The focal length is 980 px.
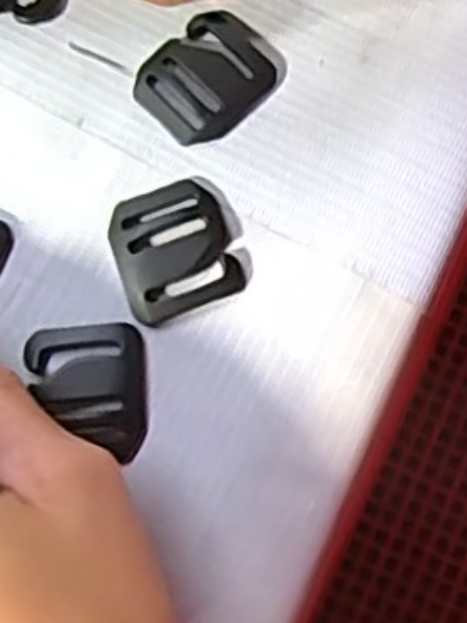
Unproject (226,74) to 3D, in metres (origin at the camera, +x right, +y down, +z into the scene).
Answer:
(-0.002, -0.067, 0.270)

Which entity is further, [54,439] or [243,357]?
[243,357]

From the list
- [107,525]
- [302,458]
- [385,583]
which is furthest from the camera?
[385,583]

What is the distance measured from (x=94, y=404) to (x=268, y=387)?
0.04 m

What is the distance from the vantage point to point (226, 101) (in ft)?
0.89

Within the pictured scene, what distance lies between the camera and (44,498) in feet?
0.73

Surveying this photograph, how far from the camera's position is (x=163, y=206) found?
0.27 metres

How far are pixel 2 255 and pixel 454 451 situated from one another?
214 millimetres

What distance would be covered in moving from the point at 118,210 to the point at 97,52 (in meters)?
0.05

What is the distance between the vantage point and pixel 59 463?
0.23 metres

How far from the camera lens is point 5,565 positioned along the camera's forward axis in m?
0.21

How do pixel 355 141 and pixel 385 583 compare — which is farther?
pixel 385 583

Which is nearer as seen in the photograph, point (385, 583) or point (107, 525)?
point (107, 525)

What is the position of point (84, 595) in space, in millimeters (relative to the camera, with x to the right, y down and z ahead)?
(-30, 57, 213)

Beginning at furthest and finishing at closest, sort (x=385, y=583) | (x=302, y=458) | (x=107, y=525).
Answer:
(x=385, y=583)
(x=302, y=458)
(x=107, y=525)

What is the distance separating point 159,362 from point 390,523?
17.2 cm

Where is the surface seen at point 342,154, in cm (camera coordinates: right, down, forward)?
(3.0, -4.4, 26.9)

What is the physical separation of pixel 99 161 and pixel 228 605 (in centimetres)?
12.0

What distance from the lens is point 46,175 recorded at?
0.28 metres

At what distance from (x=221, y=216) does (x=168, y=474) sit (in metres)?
0.07

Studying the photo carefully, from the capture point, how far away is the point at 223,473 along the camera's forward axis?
0.851 ft

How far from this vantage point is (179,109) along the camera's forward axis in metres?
0.27

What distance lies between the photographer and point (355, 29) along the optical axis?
27.3cm
